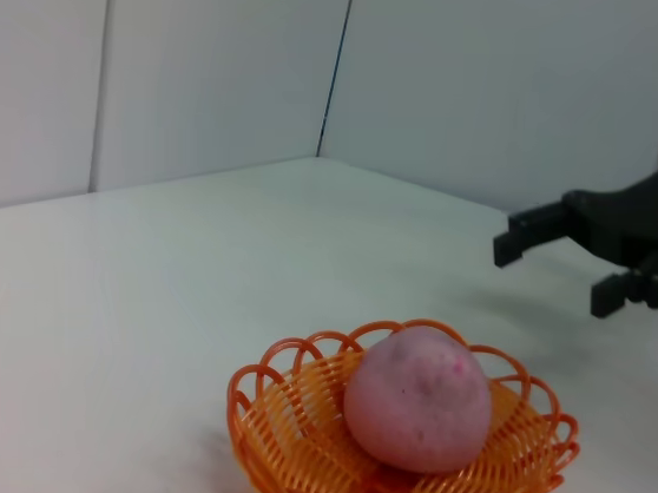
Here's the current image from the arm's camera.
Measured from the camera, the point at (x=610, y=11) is 70.4 cm away.
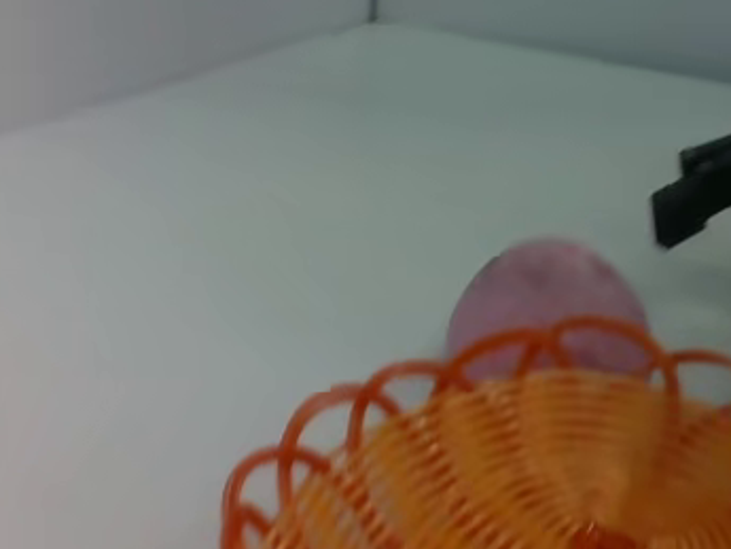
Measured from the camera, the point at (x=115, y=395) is 36.8 cm away.
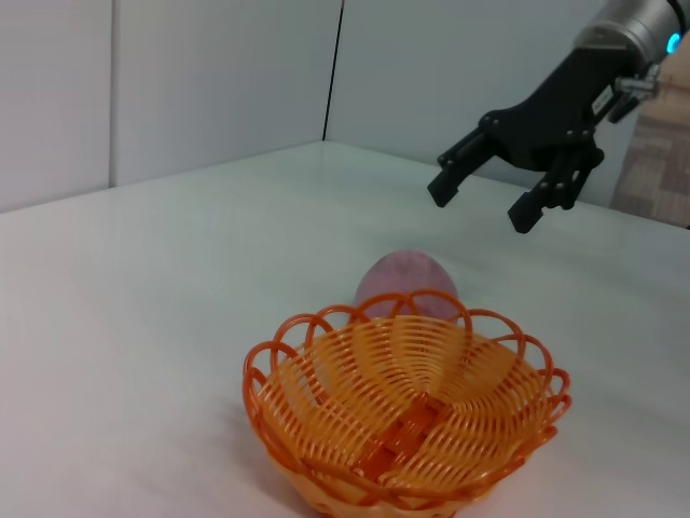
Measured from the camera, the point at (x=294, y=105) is 74.3 cm away.
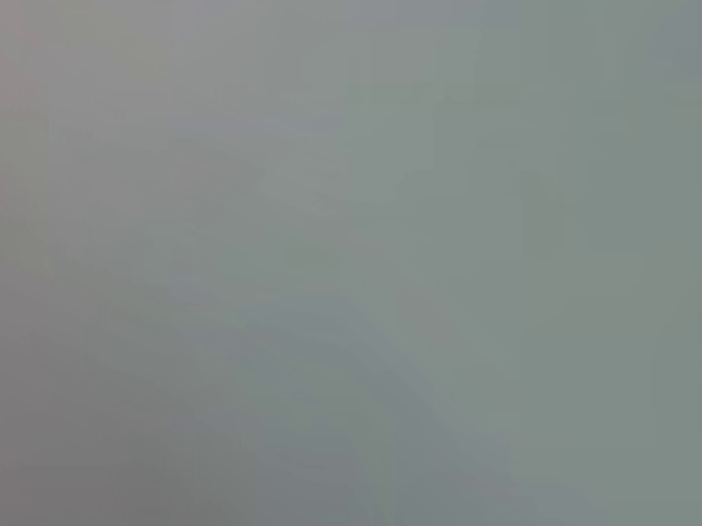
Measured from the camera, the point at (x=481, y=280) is 35.6 cm away.
